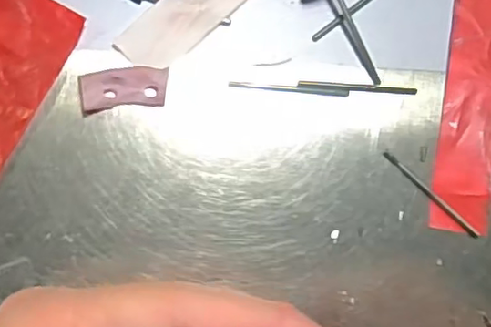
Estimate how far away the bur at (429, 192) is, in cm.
21.4
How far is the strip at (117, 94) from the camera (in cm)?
21.3
